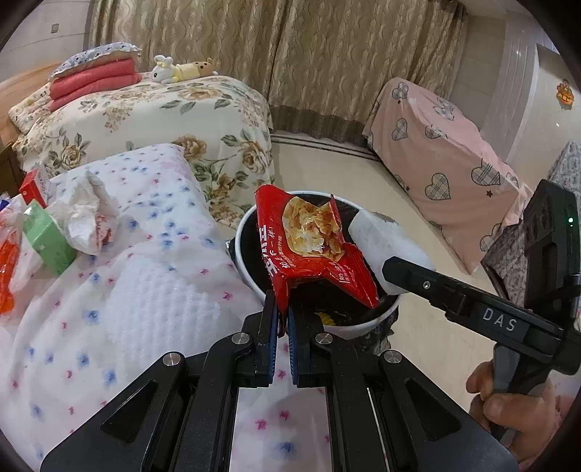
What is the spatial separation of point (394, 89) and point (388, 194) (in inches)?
38.89

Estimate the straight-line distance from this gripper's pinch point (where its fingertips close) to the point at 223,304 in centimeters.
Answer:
4.9

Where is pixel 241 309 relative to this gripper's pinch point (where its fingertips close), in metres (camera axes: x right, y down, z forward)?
(-0.028, 0.016, 0.024)

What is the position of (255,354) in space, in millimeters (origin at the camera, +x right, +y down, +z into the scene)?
(-9, 41, 73)

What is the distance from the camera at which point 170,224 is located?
0.199 metres

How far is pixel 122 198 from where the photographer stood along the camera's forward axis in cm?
21.4

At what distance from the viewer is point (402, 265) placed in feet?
0.445

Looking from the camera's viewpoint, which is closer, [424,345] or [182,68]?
[424,345]

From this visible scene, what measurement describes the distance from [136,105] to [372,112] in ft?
6.144

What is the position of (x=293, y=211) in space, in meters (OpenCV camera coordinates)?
(0.008, -0.015, 0.122)

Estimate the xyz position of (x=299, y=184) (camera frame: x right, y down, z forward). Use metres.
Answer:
(0.112, -0.302, 1.236)

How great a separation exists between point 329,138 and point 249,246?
1.986 meters

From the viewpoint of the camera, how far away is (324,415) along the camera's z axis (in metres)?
0.108

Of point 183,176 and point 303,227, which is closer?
point 303,227

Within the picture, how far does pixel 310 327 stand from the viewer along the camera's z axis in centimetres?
8.5

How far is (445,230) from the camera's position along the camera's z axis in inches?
45.19

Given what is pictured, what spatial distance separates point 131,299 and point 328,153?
1794mm

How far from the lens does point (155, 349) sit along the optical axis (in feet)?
0.390

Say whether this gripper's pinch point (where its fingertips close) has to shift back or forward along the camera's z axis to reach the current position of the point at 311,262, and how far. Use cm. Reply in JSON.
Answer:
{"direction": "back", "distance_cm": 2.5}

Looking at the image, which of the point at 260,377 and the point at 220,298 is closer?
the point at 260,377

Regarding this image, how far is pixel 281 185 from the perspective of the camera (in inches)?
46.74

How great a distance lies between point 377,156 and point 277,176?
1.216 meters

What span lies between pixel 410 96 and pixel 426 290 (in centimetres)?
191.2

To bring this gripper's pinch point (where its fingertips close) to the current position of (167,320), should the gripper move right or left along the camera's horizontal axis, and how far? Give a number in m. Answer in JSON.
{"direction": "left", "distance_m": 0.078}

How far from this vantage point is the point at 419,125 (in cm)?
121.1

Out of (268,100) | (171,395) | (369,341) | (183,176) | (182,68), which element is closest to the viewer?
(171,395)

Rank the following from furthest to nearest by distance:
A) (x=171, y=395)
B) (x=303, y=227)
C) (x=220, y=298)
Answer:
1. (x=220, y=298)
2. (x=303, y=227)
3. (x=171, y=395)
